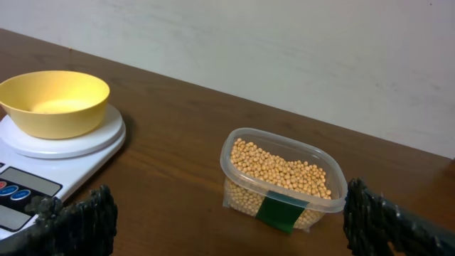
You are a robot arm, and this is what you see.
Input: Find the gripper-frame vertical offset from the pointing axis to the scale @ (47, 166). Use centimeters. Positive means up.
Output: -8
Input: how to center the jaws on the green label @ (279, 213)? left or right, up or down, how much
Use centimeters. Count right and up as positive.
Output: [+6, -14]
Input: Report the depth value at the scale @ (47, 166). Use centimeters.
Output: 27
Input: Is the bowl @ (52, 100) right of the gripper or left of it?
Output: left
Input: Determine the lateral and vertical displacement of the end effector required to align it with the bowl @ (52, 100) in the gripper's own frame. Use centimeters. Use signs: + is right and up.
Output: [-25, -3]
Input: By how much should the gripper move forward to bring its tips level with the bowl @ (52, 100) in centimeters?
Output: 24
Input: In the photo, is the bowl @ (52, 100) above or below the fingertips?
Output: above
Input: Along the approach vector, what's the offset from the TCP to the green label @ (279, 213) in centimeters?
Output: 14
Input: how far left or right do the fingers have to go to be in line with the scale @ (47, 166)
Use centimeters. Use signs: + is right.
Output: -21
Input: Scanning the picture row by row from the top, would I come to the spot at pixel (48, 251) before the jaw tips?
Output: no
